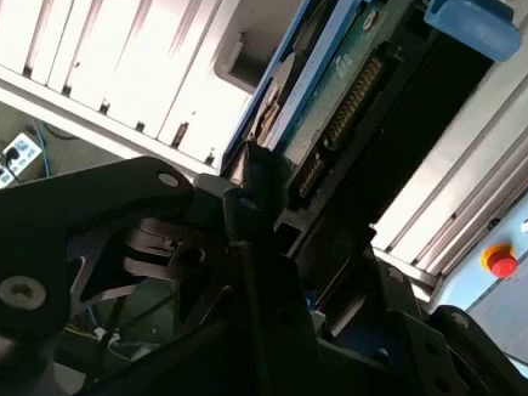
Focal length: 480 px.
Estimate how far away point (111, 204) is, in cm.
9.4
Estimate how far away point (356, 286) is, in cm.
12.6
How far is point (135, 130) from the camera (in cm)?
50.6
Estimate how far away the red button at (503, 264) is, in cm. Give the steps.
Physical span ≈ 3.1 cm
Edge pixels: (492, 253), (513, 274)
Apparent span = √((513 - 492)² + (274 - 253)²) = 30 px
Depth = focal length · physical span / apparent span = 480 · 3.1 / 30 = 49.6 cm
